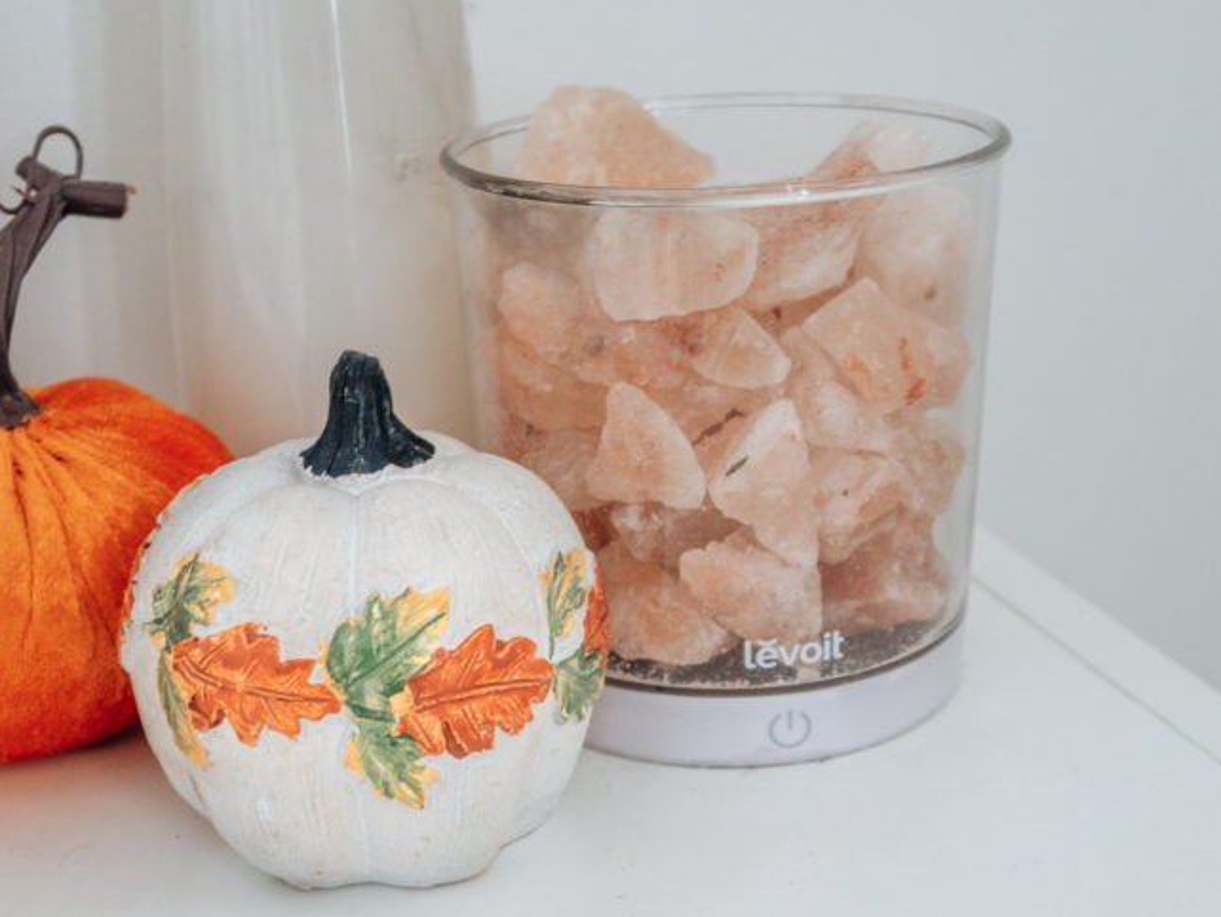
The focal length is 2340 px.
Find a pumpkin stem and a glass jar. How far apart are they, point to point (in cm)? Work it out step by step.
Pumpkin stem: at (2, 284), depth: about 54.3 cm
Glass jar: at (752, 406), depth: about 52.6 cm
Gap across the image: about 17.5 cm
Depth gap = 54.3 - 52.6 = 1.7 cm
Distance = sqrt(gap across the image^2 + depth gap^2) = sqrt(17.5^2 + 1.7^2) = 17.6 cm
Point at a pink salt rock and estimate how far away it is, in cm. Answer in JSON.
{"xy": [605, 145], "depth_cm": 54.8}
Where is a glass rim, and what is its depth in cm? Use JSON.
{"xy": [735, 189], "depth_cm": 50.6}
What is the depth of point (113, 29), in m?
0.62
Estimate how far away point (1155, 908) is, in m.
0.50
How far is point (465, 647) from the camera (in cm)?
47.9
